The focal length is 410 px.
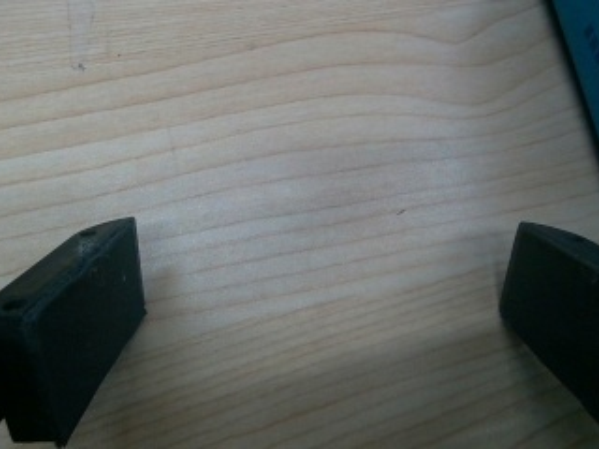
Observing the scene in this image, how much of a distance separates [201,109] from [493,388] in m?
0.11

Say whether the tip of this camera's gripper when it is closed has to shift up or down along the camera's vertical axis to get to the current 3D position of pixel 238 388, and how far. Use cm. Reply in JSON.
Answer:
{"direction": "down", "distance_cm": 3.0}

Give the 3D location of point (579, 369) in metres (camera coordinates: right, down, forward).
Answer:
(0.049, 0.026, 0.073)

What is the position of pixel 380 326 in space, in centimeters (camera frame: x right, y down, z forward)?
(2.0, 2.5, 10.0)

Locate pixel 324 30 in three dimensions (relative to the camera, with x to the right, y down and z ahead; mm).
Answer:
(8, -65, 136)

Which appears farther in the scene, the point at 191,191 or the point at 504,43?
the point at 504,43

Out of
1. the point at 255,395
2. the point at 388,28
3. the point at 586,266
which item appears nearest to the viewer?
the point at 586,266

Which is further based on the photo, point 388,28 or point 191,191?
point 388,28

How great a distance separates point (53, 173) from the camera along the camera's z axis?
113mm

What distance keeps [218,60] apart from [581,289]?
115mm

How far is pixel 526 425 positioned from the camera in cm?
9.2

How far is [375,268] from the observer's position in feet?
0.35

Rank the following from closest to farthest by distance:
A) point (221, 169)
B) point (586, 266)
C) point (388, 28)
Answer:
point (586, 266) < point (221, 169) < point (388, 28)

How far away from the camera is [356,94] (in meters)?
0.13

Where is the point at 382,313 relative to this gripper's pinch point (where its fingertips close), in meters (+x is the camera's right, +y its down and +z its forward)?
(0.015, 0.014, -0.013)

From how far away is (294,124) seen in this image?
0.12 m

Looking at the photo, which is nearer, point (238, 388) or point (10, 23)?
point (238, 388)

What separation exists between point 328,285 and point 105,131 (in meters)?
0.08

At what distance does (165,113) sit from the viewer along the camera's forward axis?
122 mm

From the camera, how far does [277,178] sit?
11.4 centimetres

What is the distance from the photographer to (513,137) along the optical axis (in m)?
0.12

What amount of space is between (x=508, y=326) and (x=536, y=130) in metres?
0.06

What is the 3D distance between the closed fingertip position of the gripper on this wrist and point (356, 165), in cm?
2.7

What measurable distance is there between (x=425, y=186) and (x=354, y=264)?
0.03m

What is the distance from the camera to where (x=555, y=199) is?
11.4 cm

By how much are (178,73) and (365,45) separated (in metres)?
0.06

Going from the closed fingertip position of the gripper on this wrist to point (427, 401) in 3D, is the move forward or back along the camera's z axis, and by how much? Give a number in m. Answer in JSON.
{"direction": "back", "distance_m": 0.020}
